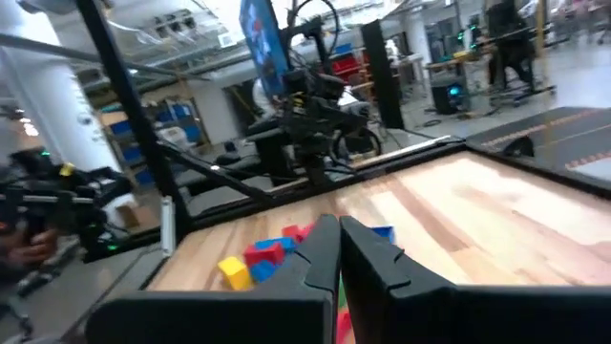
From the fingertips, the distance to the yellow block at (234, 268) comes to 0.408 m.
From the hand's current position, the blue brick at (287, 243) is to the left.
The sideways correction needed to align the end effector with the red block at (272, 254) is 0.073 m left.
From the wrist cam's viewpoint, getting the tool on the red block at (272, 254) means going down.
The vertical component of the blue brick at (287, 243)'s offset from the gripper axis, in the wrist image, is 0.239 m down.
